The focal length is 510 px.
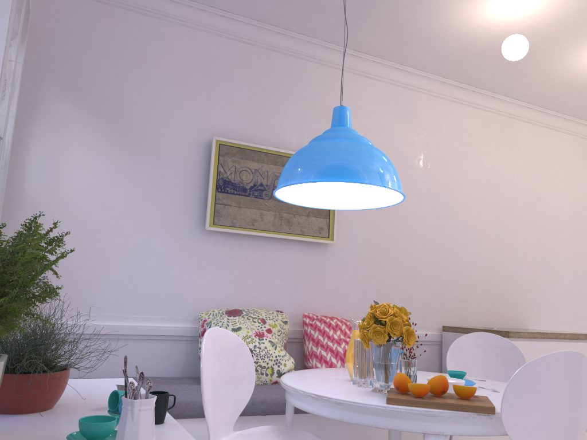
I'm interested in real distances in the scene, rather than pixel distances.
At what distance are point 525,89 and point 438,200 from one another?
4.33ft

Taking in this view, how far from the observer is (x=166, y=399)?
134 centimetres

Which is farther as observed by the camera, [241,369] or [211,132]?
[211,132]

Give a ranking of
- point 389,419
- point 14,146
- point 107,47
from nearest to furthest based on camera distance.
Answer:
point 389,419 → point 14,146 → point 107,47

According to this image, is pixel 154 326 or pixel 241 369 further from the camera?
pixel 154 326

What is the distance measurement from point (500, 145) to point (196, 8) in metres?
2.93

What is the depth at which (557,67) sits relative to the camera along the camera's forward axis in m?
4.09

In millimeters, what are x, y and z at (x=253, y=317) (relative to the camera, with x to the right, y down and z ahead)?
(-247, 595, 3112)

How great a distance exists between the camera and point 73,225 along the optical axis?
3.00 meters

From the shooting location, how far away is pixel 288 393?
209cm

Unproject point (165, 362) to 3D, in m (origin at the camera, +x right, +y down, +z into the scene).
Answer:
(-0.78, 0.88, 3.13)

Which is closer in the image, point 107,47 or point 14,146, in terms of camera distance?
point 14,146

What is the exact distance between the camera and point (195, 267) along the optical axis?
129 inches

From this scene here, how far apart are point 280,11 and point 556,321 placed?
3656 millimetres

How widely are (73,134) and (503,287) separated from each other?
3.62 m

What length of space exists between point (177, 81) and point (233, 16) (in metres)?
0.64

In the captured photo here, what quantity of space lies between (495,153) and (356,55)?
164 cm

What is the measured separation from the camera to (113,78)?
3208 millimetres

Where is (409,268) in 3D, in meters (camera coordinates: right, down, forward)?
(0.92, 0.39, 4.03)

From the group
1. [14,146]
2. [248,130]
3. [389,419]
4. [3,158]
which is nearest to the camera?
[389,419]

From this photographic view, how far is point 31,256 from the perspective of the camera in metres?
1.06

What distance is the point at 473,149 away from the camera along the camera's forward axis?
4.51 m

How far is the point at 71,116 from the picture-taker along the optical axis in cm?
307
